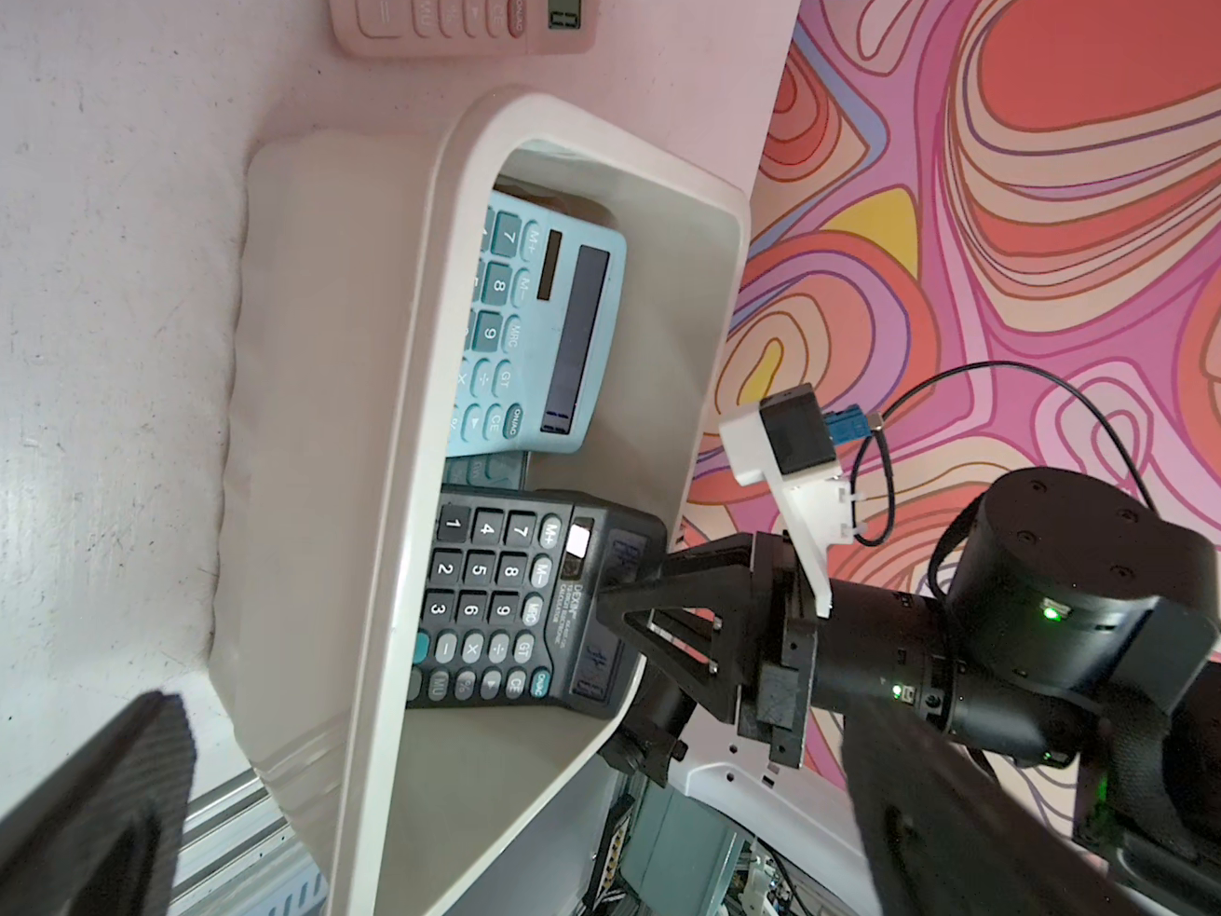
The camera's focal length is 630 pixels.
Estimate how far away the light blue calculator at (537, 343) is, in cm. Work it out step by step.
Real size ≈ 11.6 cm
Opposite edges: (520, 449), (560, 213)
Size in the image = √((560 - 520)² + (449 - 213)²) = 239 px
Distance from the camera = focal length · real size / size in the image = 630 · 11.6 / 239 = 30.6 cm
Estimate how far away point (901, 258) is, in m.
0.680
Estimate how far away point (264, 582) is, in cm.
24.5
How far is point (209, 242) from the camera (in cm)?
24.9
